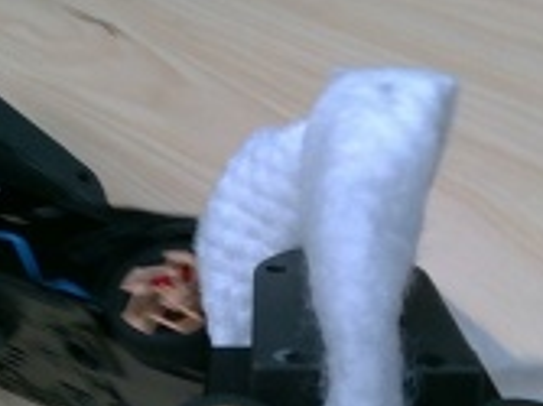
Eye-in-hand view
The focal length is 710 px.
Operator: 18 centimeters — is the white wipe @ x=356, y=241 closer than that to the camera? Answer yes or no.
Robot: Yes
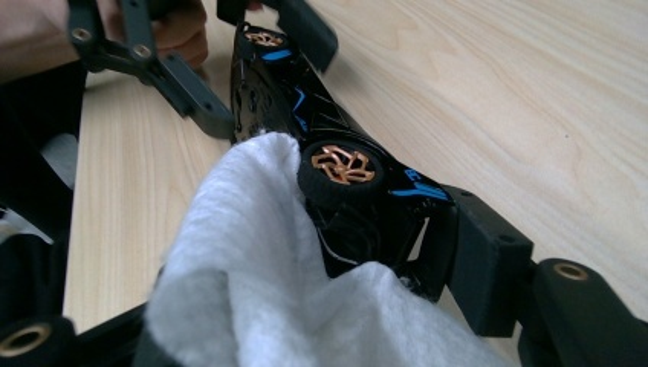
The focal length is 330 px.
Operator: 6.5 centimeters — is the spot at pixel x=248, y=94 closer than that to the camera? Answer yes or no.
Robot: No
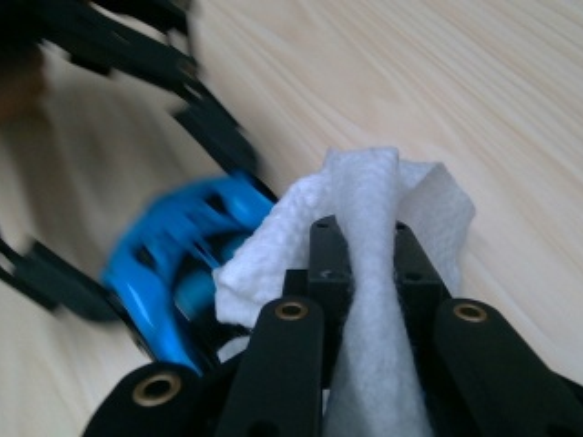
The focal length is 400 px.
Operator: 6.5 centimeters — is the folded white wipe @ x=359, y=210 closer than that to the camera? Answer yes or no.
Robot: No
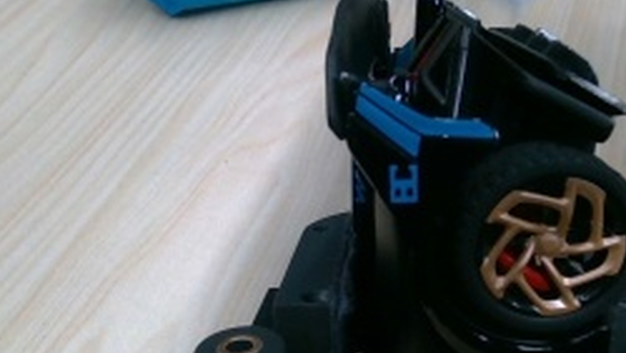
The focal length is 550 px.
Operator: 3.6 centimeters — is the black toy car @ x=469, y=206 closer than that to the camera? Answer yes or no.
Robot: No
